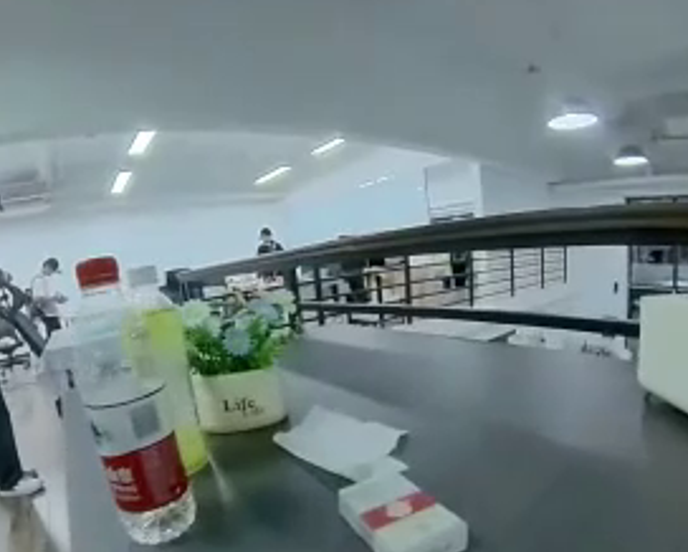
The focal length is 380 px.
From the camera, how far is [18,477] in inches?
53.64

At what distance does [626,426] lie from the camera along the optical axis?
0.347m

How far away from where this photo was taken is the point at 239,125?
9.301ft

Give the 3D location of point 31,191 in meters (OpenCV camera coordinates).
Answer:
(-4.020, -1.333, 4.170)

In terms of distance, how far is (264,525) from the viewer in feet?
0.813

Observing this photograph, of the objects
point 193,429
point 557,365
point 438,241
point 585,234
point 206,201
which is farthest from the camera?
point 206,201

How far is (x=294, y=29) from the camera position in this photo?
268.6cm

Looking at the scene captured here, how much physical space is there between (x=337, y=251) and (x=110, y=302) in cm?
107.6

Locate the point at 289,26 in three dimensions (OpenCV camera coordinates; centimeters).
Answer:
(-34.1, -182.6, 265.4)

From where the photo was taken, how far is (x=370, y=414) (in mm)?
448

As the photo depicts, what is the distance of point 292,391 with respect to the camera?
554mm

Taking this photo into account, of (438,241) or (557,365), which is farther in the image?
(438,241)

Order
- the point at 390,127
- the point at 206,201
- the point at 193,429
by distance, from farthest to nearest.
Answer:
the point at 206,201, the point at 390,127, the point at 193,429

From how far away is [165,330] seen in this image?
325 millimetres

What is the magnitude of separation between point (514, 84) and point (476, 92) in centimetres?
50.2

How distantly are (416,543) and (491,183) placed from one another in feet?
17.843

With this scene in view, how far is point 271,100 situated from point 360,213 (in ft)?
9.698

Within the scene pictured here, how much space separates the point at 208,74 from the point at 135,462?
286.2 centimetres

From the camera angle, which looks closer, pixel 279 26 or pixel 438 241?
pixel 438 241

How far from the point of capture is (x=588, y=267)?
5.566 metres

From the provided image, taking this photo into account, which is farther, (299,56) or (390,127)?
(390,127)

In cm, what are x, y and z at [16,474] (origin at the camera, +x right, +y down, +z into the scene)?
(-167.7, 94.5, 135.2)

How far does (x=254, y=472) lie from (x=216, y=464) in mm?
51
